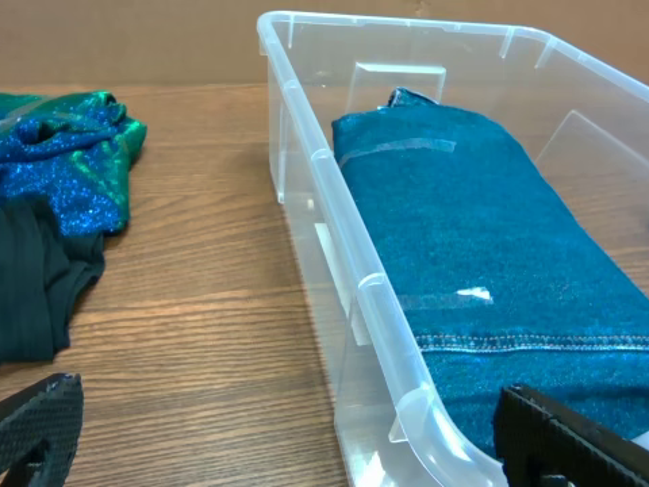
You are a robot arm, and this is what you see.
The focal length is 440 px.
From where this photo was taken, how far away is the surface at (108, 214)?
12 in
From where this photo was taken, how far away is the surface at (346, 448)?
9 in
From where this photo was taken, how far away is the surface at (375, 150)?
14 in
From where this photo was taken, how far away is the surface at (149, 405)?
9 in
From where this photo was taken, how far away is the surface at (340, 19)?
15 in
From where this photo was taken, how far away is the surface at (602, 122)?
14 in
